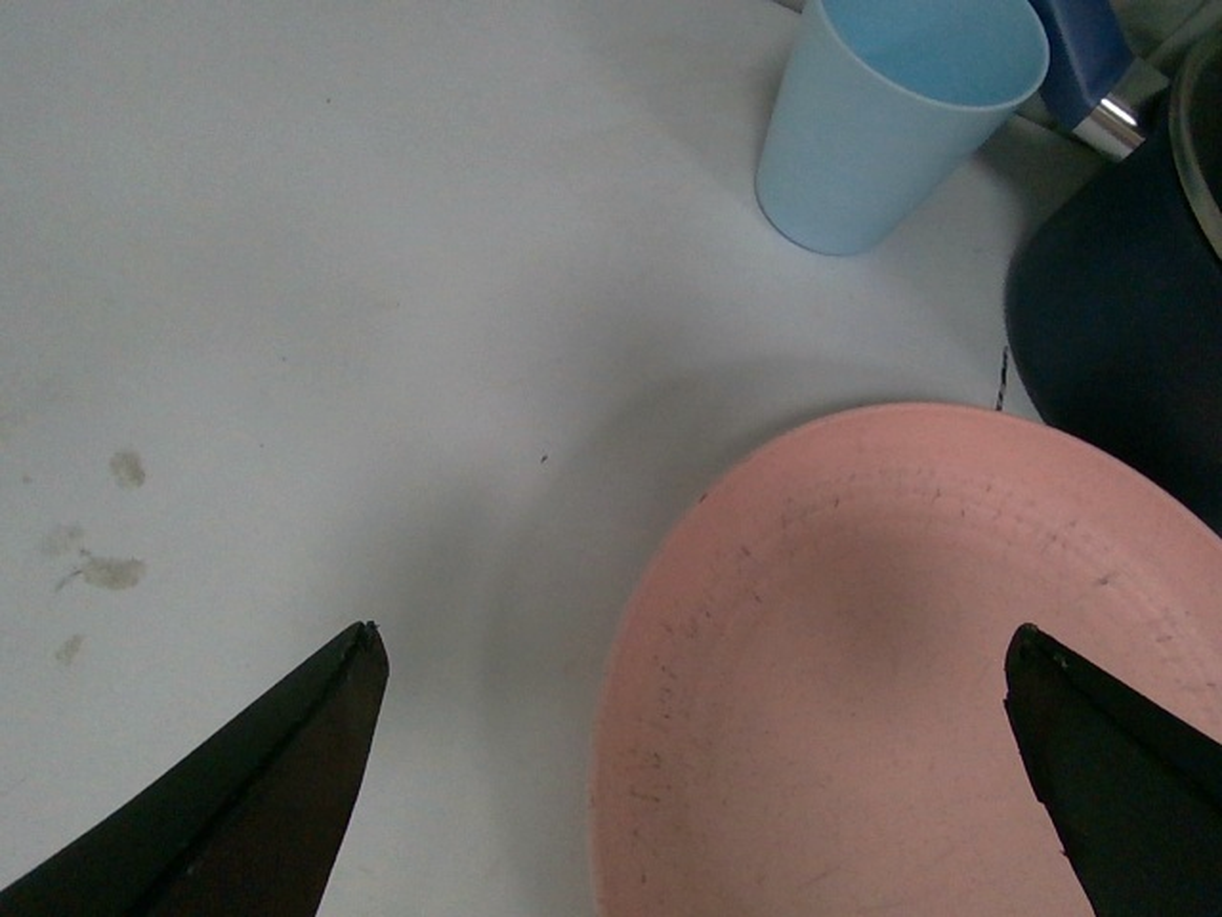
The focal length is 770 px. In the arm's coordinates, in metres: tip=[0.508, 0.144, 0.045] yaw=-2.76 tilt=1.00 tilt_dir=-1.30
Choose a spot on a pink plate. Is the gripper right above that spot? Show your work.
Pink plate: at (808, 755)
Spot straight below the gripper: (555, 746)
Offset right in the picture ≈ 0.071 m
Offset up in the picture ≈ -0.002 m
Picture right, in the arm's axes = (cos(yaw), sin(yaw)) = (cos(-2.76), sin(-2.76)) = (-0.928, -0.372)
Picture up, in the arm's axes = (-sin(yaw), cos(yaw)) = (0.372, -0.928)
Move = offset right · picture right + offset up · picture up = 0.071 · (-0.928, -0.372) + (-0.002) · (0.372, -0.928) = (-0.067, -0.025) m
Target = tip + move = (0.508, 0.144) + (-0.067, -0.025) = (0.441, 0.119) m
Distance to move = √((-0.067)² + (-0.025)²) = 0.072 m
Lined up (within 0.02 m)? 0.072 ≥ 0.02, so no
